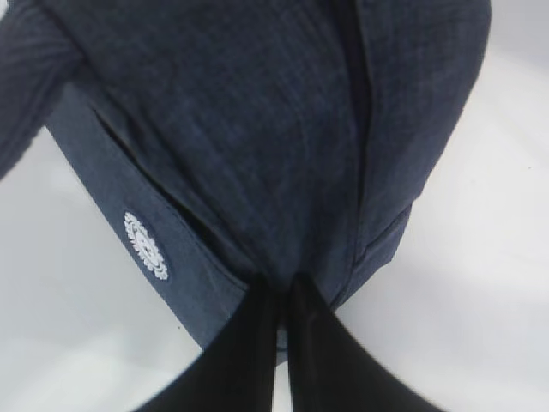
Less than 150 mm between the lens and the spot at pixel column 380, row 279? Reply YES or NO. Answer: NO.
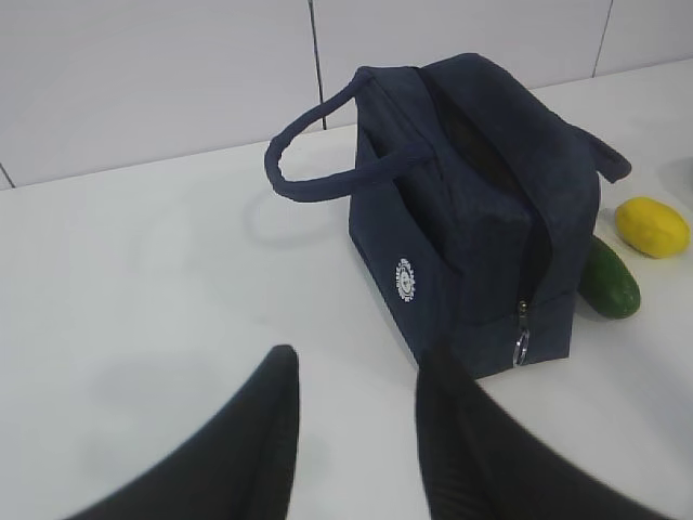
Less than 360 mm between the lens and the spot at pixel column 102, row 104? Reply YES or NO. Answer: NO.
